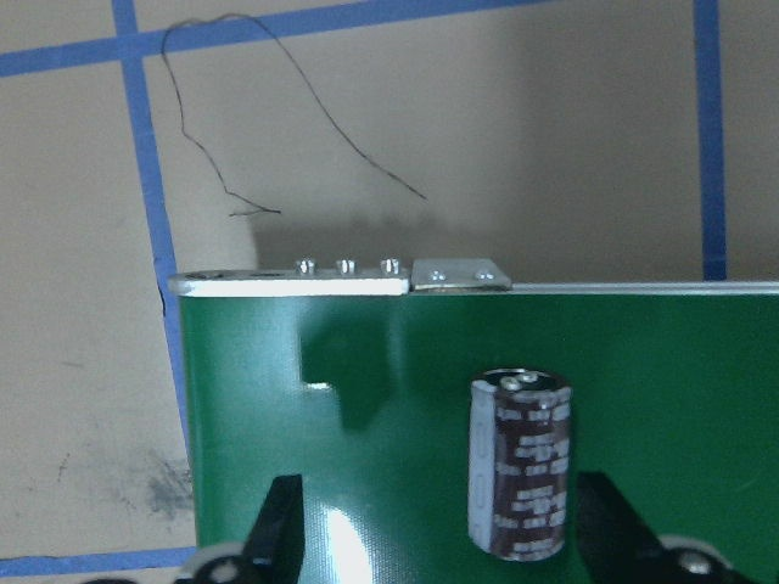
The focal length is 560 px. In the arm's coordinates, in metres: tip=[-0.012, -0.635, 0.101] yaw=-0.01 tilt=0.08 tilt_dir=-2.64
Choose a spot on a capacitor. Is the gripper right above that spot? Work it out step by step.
Capacitor: pixel (520, 406)
Going straight down, the gripper lands at: (435, 448)
Offset right in the image ≈ 0.026 m
Offset up in the image ≈ 0.020 m
Image right, in the arm's axes = (cos(yaw), sin(yaw)) = (cos(-0.01), sin(-0.01)) = (1.000, -0.010)
Image up, in the arm's axes = (-sin(yaw), cos(yaw)) = (0.010, 1.000)
Move = offset right × image right + offset up × image up = 0.026 × (1.000, -0.010) + 0.020 × (0.010, 1.000) = (0.026, 0.020) m
Goal = tip + move = (-0.012, -0.635) + (0.026, 0.020) = (0.014, -0.615) m
Length of the move = √(0.026² + 0.020²) = 0.033 m
Lined up (within 0.02 m)? 0.033 ≥ 0.02, so no
